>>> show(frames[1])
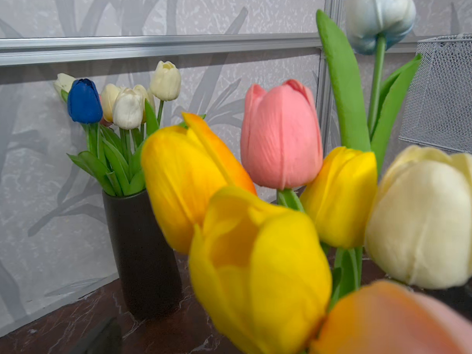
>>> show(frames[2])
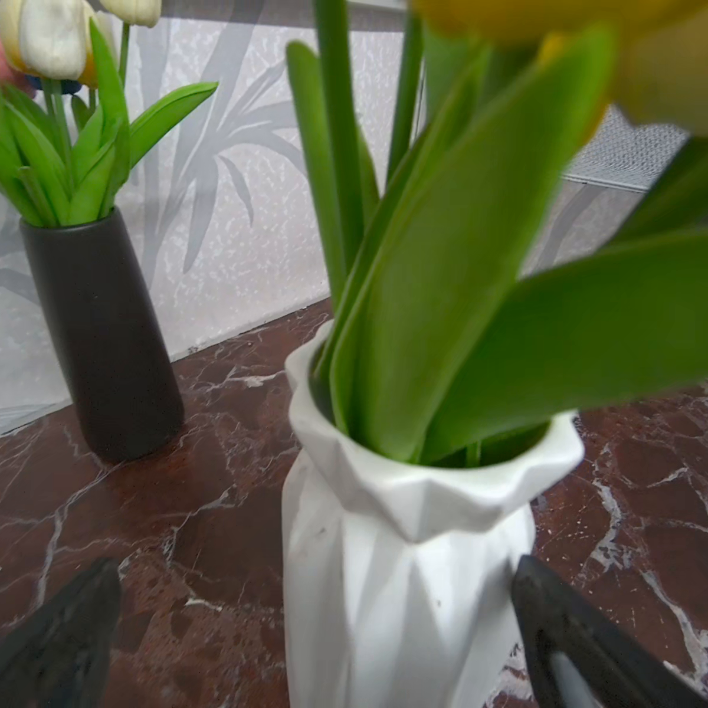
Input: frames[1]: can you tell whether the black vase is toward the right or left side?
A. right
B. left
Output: B.
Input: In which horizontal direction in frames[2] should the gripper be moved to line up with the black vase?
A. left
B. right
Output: A.
